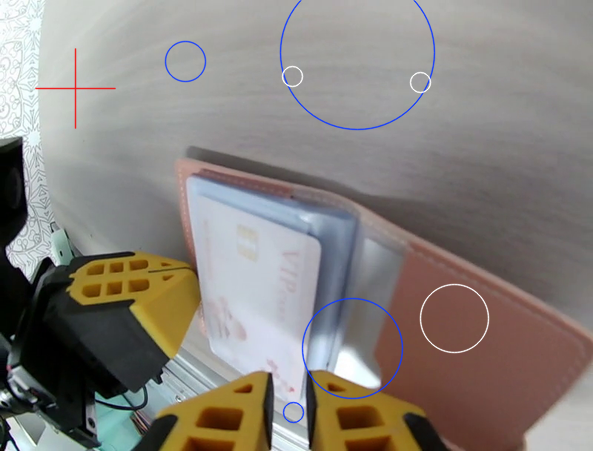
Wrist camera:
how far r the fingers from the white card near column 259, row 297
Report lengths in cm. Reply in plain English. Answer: I'd put it at 3.6 cm.
